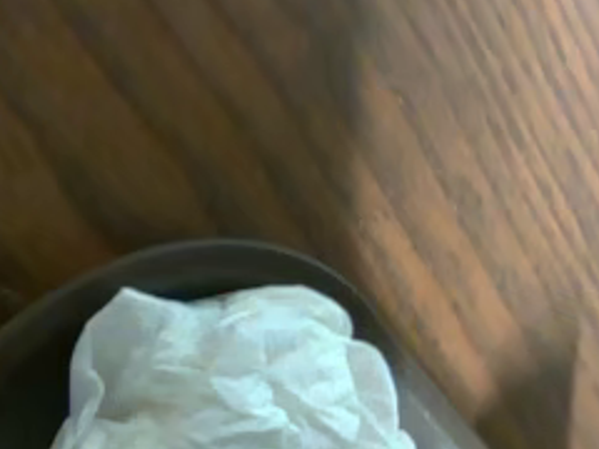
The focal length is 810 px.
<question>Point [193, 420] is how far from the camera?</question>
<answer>0.092 m or so.</answer>
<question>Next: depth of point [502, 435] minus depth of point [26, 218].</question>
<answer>Point [502, 435] is farther by 0.082 m.</answer>
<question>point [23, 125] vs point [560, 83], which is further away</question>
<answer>Looks like point [560, 83].</answer>
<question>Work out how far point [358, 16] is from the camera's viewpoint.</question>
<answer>The camera is 0.149 m from point [358, 16].</answer>
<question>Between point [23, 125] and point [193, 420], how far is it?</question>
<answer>0.047 m</answer>
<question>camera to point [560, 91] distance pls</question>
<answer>Around 0.191 m.</answer>
